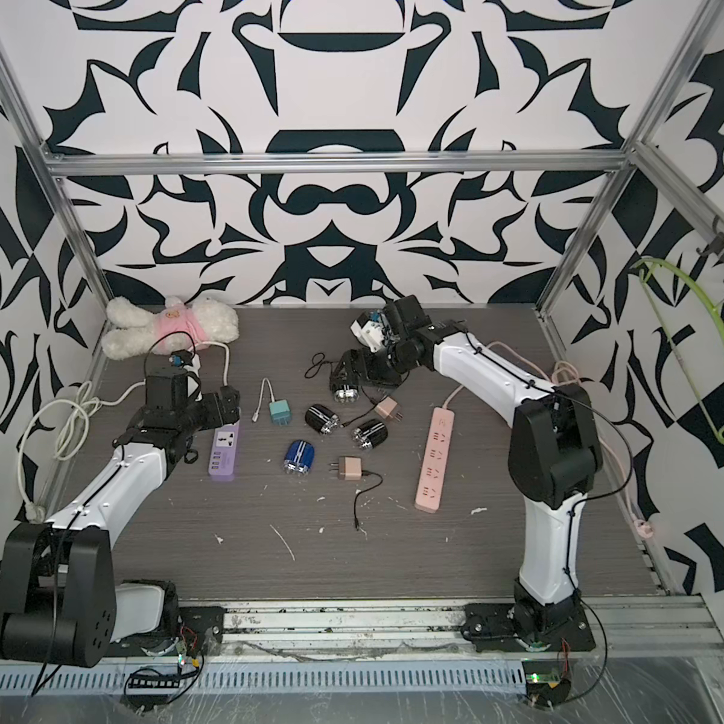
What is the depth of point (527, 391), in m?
0.564
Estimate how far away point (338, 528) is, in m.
0.864
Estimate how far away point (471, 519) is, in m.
0.875
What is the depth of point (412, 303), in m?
0.782
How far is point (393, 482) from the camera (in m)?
0.915
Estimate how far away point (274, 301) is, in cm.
125.0
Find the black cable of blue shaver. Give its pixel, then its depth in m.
(365, 472), 0.917 m
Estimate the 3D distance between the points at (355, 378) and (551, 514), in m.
0.380
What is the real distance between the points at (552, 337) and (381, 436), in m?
0.604
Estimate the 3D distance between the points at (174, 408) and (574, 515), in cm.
56.2
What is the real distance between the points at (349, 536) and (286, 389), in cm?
34.9
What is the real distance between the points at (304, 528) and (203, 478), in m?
0.225
